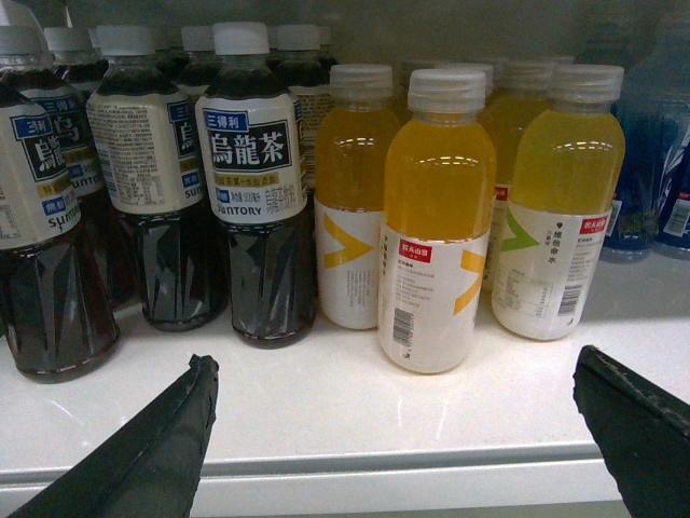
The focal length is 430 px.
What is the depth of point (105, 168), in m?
0.268
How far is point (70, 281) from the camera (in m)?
0.262
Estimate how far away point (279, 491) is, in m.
0.232
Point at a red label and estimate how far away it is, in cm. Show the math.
Location: (411, 250)
Edges: (398, 247), (430, 255)
Size in the image = √((430 - 398)² + (255 - 247)²) = 33 px
Physical size ≈ 1.8 cm
Depth = focal length · physical size / size in the image = 430 · 1.8 / 33 = 23.5 cm
